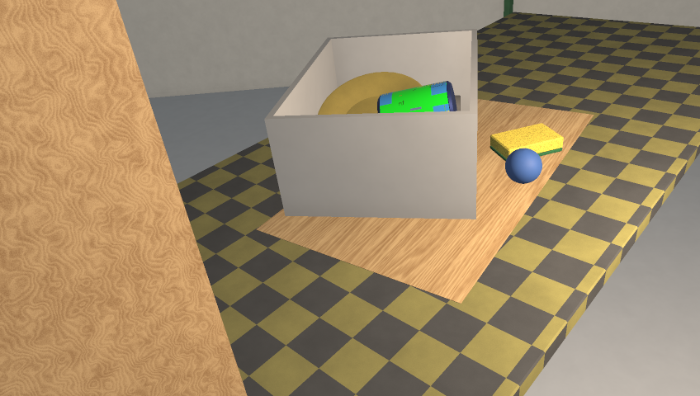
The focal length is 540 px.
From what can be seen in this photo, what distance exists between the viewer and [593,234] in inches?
29.02

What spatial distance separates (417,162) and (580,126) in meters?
0.426

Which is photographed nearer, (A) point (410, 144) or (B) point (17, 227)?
(B) point (17, 227)

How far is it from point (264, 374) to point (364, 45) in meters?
0.714

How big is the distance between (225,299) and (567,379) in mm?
1028

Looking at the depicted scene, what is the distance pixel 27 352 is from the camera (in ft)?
1.108

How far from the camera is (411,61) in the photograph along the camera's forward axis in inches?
42.73

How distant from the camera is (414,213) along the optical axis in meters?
0.813

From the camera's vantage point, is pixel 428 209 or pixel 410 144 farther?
pixel 428 209

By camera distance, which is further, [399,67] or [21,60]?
[399,67]

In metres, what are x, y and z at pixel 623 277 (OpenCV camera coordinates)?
(0.844, 0.246, 1.654)

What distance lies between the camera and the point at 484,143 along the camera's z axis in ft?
3.265

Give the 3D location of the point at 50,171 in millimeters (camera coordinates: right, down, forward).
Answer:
(-173, -15, 309)

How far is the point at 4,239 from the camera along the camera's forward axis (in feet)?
1.004

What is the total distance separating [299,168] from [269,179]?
180mm

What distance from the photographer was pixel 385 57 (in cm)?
109.1

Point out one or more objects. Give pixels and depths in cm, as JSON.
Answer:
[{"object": "sponge", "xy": [527, 139], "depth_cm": 93.4}, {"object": "ball", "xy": [523, 166], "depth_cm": 83.0}]

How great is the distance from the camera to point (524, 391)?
1.856 feet
